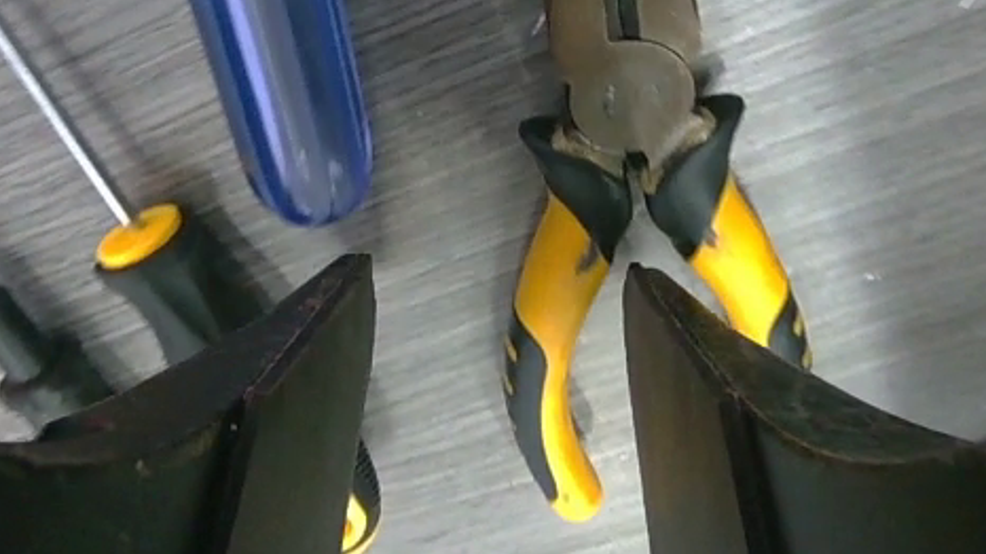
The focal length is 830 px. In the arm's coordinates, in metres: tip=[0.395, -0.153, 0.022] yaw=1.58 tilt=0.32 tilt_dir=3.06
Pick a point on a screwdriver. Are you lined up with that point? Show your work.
Screwdriver: at (49, 383)
Going straight down, the gripper lands at: (495, 258)
Gap right in the picture ≈ -0.084 m
Gap up in the picture ≈ -0.021 m
Picture right, in the arm's axes = (cos(yaw), sin(yaw)) = (cos(1.58), sin(1.58)) = (-0.009, 1.000)
Picture up, in the arm's axes = (-sin(yaw), cos(yaw)) = (-1.000, -0.009)
Move = gap right · picture right + gap up · picture up = -0.084 · (-0.009, 1.000) + (-0.021) · (-1.000, -0.009) = (0.022, -0.084) m
Target = tip + move = (0.395, -0.153) + (0.022, -0.084) = (0.417, -0.237) m
Length of the move = √(0.022² + (-0.084)²) = 0.087 m
Lined up (within 0.02 m)? 0.087 ≥ 0.02, so no
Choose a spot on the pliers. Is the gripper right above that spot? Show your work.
Pliers: at (623, 20)
Going straight down, the gripper lands at: (495, 258)
Gap right in the picture ≈ 0.017 m
Gap up in the picture ≈ 0.052 m
Picture right, in the arm's axes = (cos(yaw), sin(yaw)) = (cos(1.58), sin(1.58)) = (-0.009, 1.000)
Picture up, in the arm's axes = (-sin(yaw), cos(yaw)) = (-1.000, -0.009)
Move = gap right · picture right + gap up · picture up = 0.017 · (-0.009, 1.000) + 0.052 · (-1.000, -0.009) = (-0.052, 0.017) m
Target = tip + move = (0.395, -0.153) + (-0.052, 0.017) = (0.343, -0.136) m
Length of the move = √((-0.052)² + 0.017²) = 0.055 m
Lined up (within 0.02 m)? 0.055 ≥ 0.02, so no
